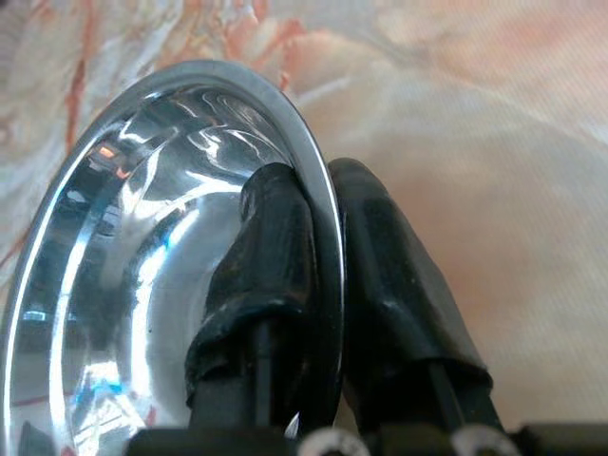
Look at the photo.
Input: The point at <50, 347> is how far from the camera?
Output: About 15.6 centimeters.
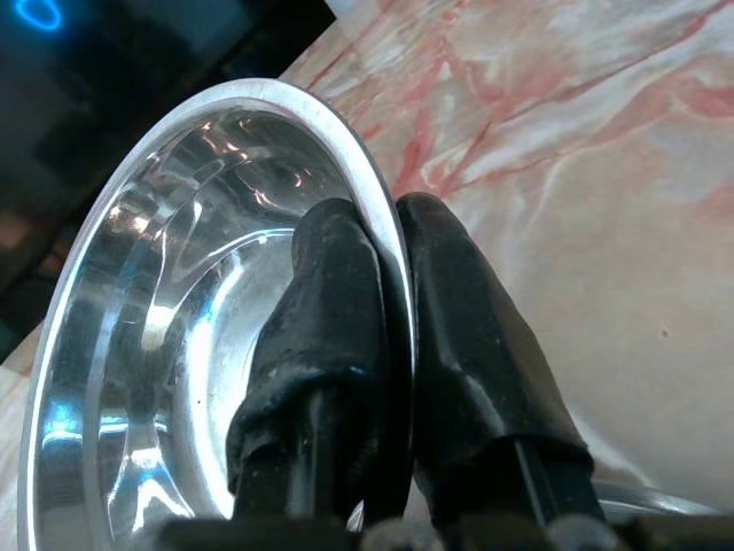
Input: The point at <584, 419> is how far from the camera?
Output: About 15.7 centimeters.
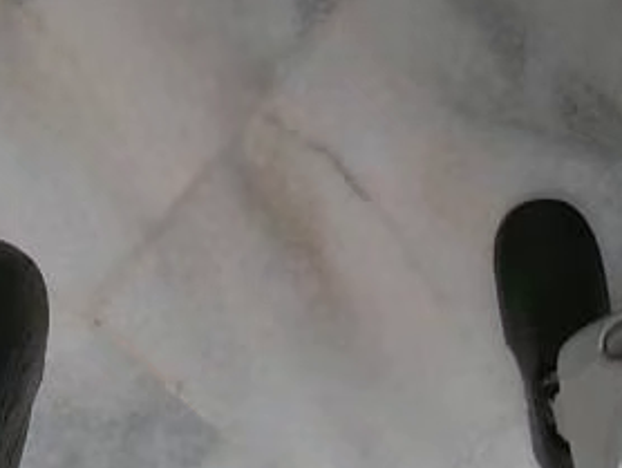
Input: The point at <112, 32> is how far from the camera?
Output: About 63.3 centimeters.
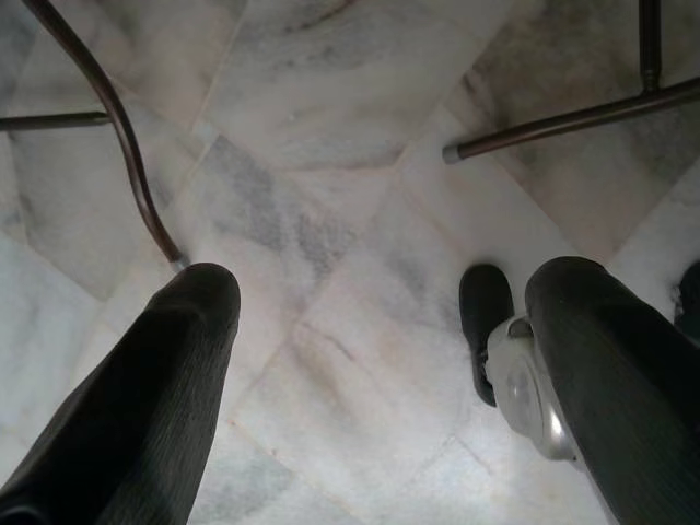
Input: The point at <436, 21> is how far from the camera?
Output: About 60.2 centimeters.
